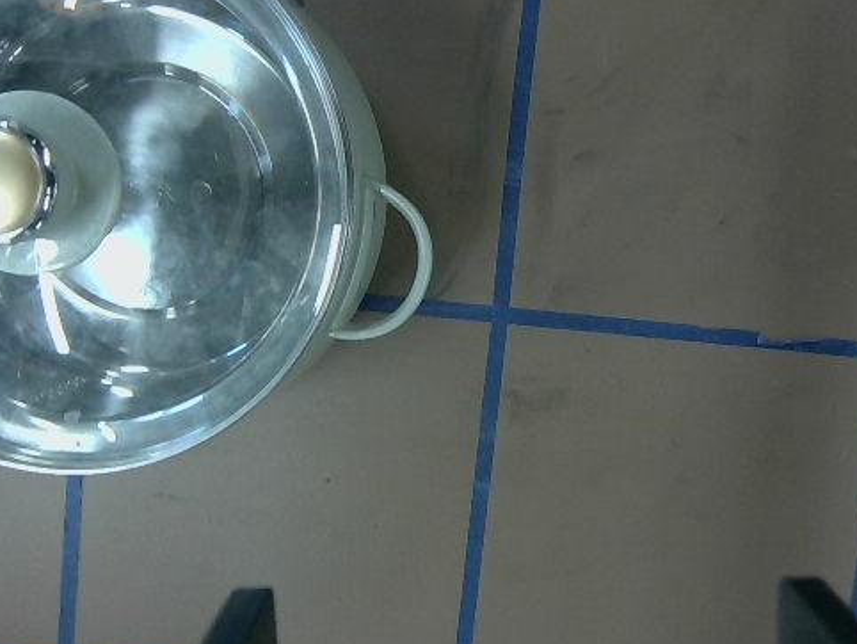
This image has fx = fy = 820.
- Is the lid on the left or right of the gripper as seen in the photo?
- Left.
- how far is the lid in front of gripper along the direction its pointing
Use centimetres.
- 23.1 centimetres.
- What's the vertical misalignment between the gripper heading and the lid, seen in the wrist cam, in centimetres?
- 2.8 centimetres up.
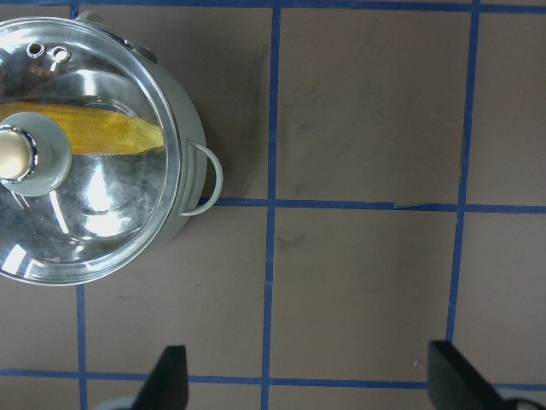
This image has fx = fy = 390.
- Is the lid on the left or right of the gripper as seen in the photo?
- Left.
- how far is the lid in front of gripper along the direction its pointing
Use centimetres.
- 24.8 centimetres.
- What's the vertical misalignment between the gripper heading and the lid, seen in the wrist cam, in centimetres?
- 9.7 centimetres up.
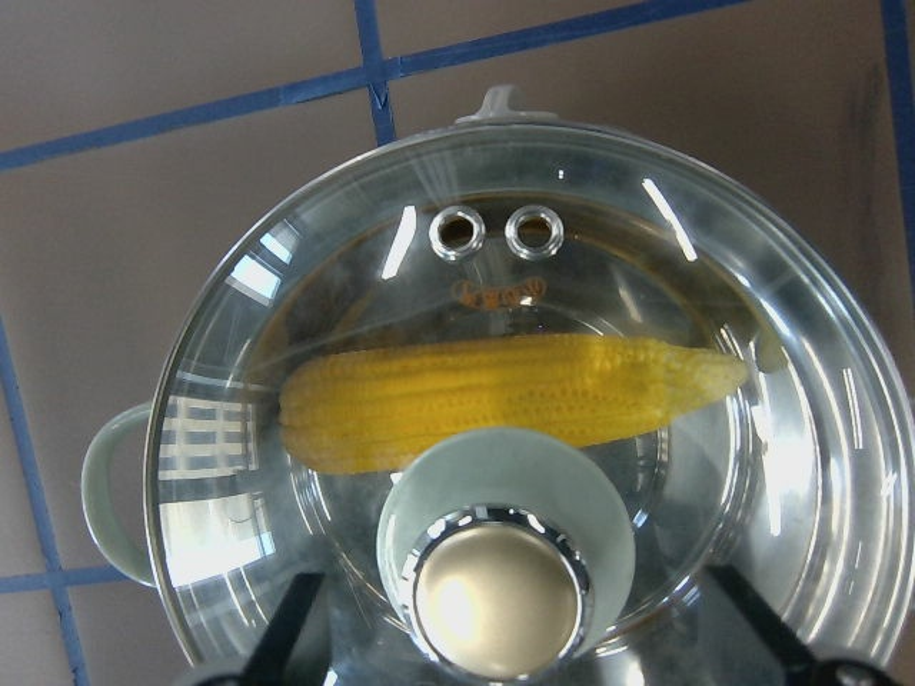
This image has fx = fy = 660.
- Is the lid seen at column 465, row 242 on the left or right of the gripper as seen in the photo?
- Left.
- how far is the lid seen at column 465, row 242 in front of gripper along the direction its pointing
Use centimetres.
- 7.9 centimetres.
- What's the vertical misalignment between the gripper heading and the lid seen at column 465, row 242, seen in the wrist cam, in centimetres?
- 8.7 centimetres up.
